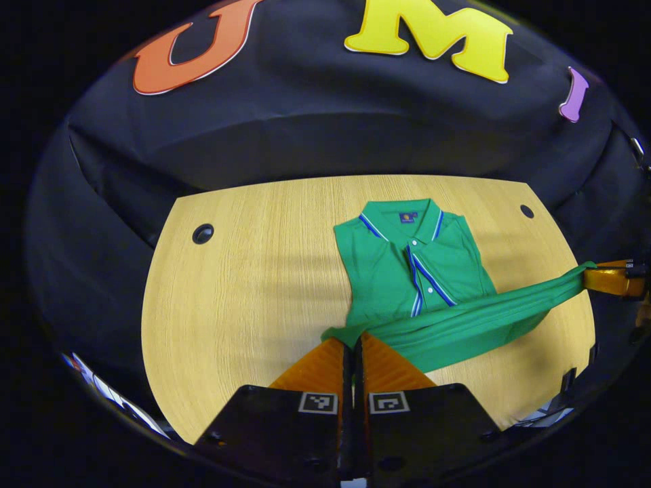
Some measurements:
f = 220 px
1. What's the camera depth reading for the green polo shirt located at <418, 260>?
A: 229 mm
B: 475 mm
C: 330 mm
C
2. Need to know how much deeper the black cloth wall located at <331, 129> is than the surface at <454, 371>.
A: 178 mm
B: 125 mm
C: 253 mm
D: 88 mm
B
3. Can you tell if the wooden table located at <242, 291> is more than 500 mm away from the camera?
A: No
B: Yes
A
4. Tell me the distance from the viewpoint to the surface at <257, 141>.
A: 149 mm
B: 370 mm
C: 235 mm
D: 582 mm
B
